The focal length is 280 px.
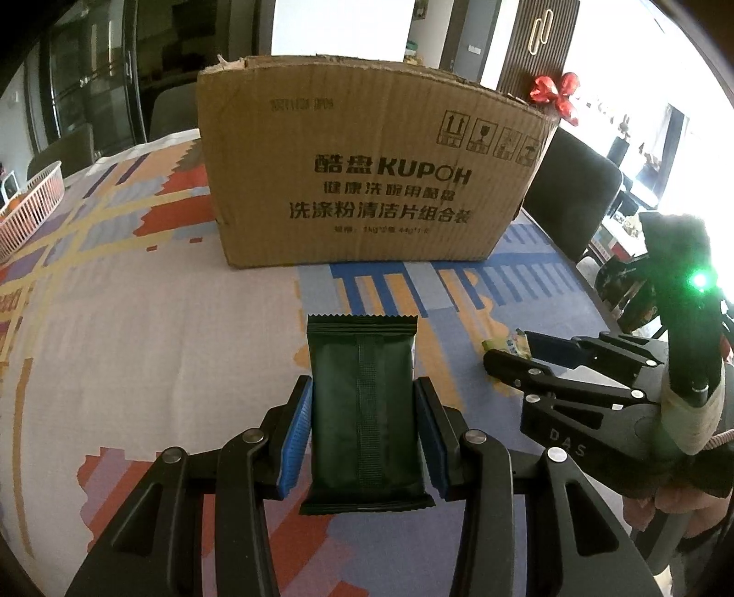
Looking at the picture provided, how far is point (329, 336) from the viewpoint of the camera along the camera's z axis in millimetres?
125

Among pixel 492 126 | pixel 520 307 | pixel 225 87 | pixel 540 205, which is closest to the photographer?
pixel 225 87

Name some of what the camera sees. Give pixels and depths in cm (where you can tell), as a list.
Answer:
- brown cardboard box [367,160]: 14.9 cm
- red bow [558,94]
- dark green snack packet [365,409]: 11.1 cm
- white slatted basket [28,206]
- patterned tablecloth [138,330]: 16.0 cm

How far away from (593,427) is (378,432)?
0.098 m

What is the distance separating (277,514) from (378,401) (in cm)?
8.4

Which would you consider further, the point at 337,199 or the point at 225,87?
the point at 337,199

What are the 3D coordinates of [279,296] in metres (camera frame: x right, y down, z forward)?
(-0.060, -0.011, 0.196)

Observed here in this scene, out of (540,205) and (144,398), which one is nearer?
(144,398)

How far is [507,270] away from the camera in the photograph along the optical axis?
0.249 meters

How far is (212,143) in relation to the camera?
11.9cm

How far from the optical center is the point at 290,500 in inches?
4.68

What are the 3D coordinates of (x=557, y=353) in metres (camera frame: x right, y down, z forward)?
(0.134, 0.028, 0.161)

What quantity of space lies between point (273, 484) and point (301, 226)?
0.160 metres

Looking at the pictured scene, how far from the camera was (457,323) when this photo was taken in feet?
0.662

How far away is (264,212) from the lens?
166 millimetres

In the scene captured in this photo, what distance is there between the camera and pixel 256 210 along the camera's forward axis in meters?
0.164

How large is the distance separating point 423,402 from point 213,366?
12.9cm

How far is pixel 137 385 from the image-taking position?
0.138m
